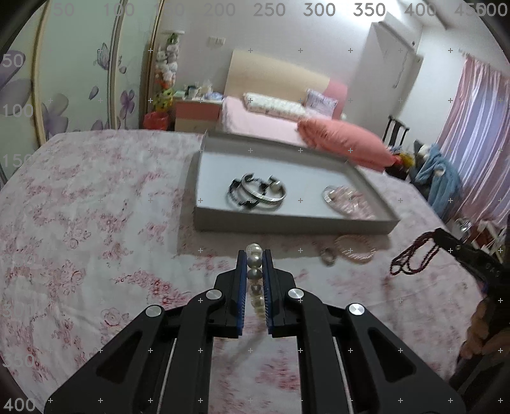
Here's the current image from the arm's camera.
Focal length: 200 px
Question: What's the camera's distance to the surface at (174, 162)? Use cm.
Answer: Estimated at 28.9 cm.

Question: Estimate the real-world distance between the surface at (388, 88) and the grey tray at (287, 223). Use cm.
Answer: Close to 318.4 cm.

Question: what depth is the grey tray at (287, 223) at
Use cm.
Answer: It's roughly 21.5 cm from the lens.

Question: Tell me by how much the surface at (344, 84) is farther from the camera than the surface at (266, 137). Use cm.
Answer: Depth difference is 67.5 cm.

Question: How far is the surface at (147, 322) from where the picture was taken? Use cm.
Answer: Approximately 5.3 cm.

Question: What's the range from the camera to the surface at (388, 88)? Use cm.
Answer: It's about 200.6 cm away.

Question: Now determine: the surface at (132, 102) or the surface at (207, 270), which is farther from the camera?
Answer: It's the surface at (132, 102).

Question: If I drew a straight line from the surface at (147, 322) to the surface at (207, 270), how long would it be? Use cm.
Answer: Around 12.2 cm, point to point.

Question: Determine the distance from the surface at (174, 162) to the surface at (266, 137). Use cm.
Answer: They're about 109.8 cm apart.

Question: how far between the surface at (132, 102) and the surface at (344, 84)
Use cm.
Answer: Looks like 242.5 cm.

